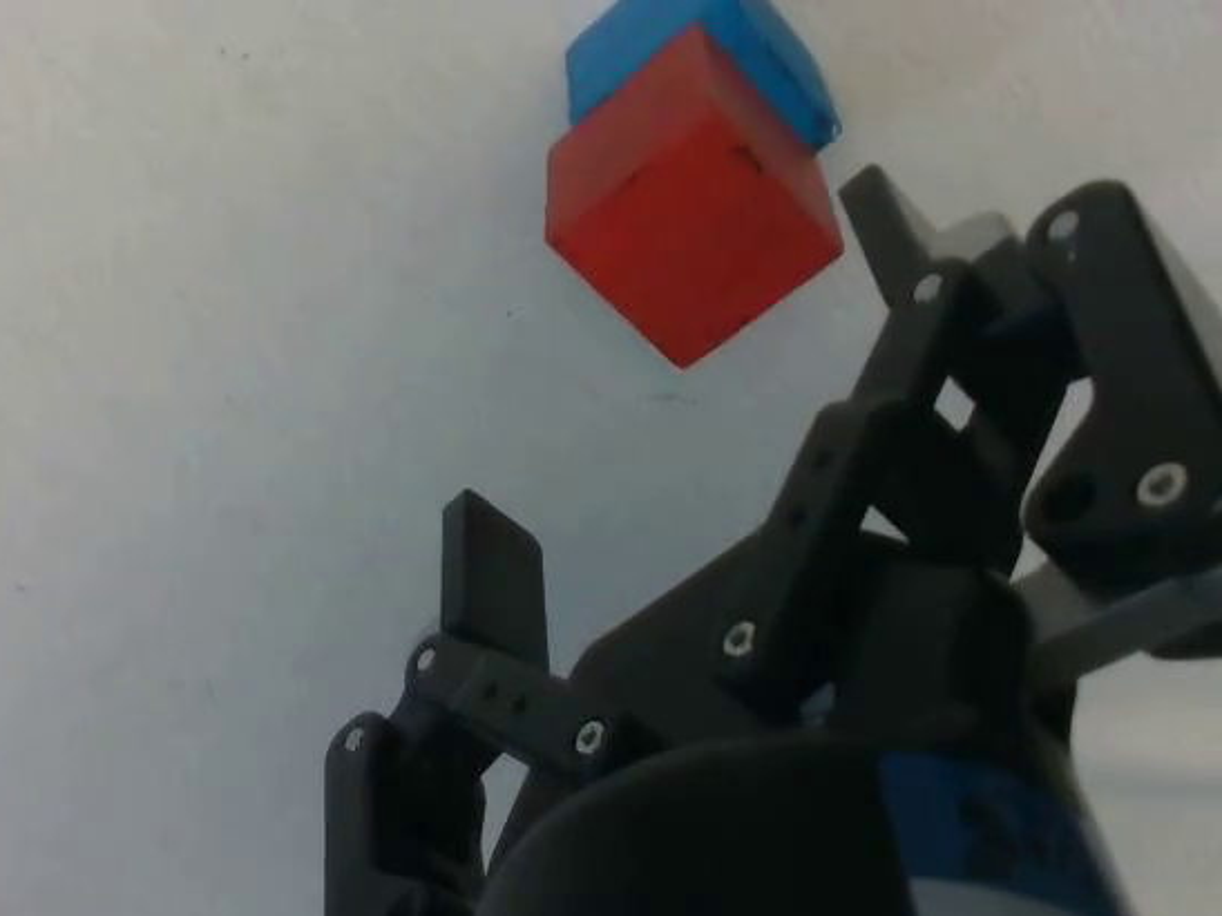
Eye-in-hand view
> How far should the jaws open to grab the red cube @ <689, 202>?
approx. 6.2 centimeters
> Can you tell how far the red cube @ <689, 202> is from the camera?
approx. 30.2 centimeters
